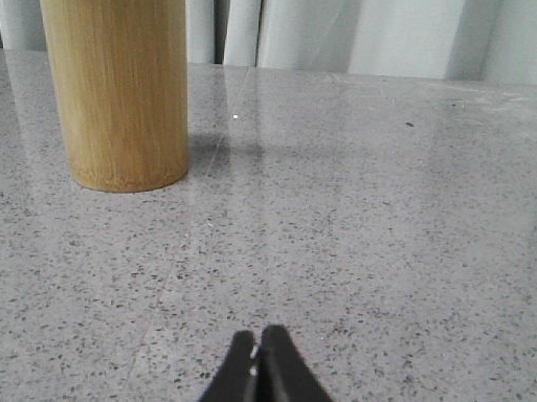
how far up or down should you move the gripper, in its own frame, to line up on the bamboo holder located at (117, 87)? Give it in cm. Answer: up 4.2 centimetres
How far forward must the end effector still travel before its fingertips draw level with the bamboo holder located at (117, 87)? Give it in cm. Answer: 20.3 centimetres
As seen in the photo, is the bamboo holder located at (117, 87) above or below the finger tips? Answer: above
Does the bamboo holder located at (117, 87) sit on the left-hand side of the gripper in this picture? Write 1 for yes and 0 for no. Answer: 1
